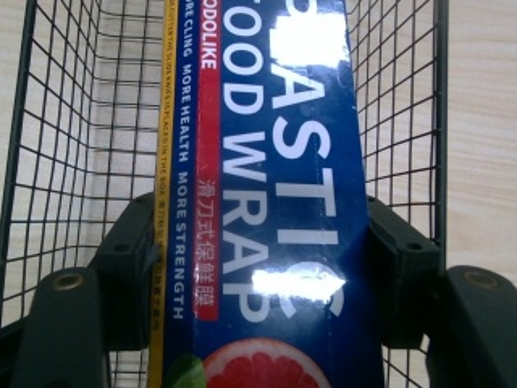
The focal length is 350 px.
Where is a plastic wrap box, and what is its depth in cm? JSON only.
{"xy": [272, 186], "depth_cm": 8.2}
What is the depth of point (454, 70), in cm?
21.3
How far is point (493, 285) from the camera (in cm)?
6.5
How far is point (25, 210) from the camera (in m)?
0.193
